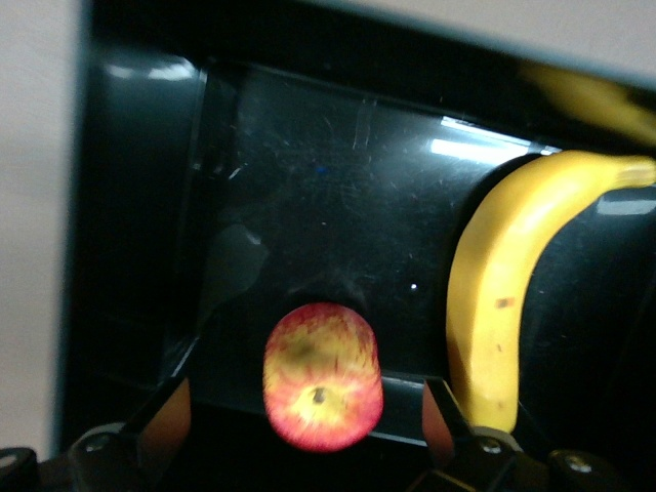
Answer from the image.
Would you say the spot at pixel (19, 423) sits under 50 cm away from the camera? yes
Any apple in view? yes
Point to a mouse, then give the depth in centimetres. I don't see the mouse anywhere in the frame.
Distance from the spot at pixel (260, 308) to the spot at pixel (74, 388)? I get 11.0 cm.
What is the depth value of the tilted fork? I can't spot any tilted fork.
